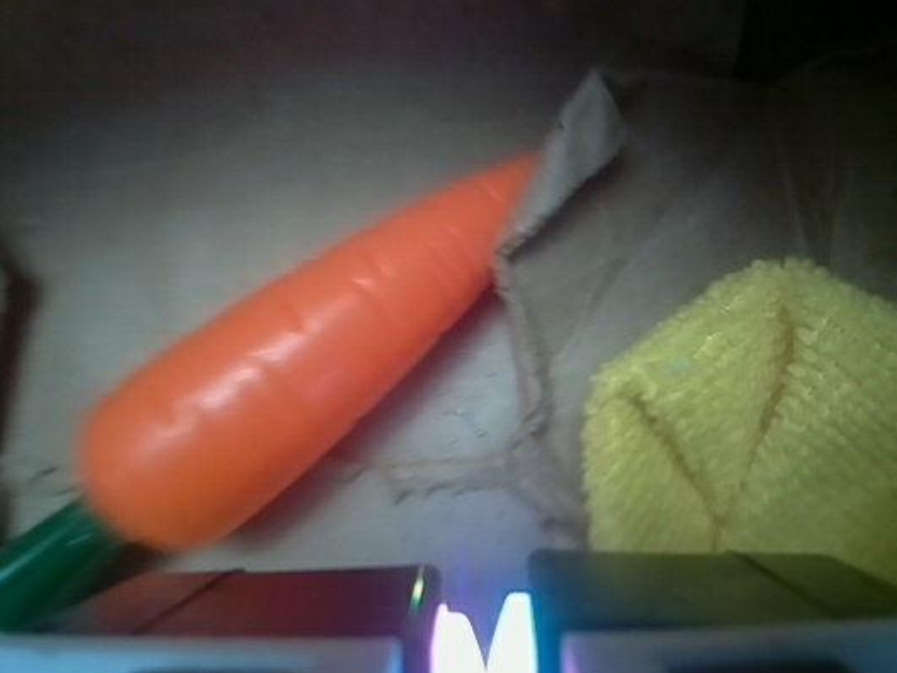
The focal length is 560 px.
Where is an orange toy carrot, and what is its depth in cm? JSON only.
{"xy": [209, 430], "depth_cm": 8.3}
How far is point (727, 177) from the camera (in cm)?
9.9
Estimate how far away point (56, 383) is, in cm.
11.0
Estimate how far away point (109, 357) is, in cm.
11.1
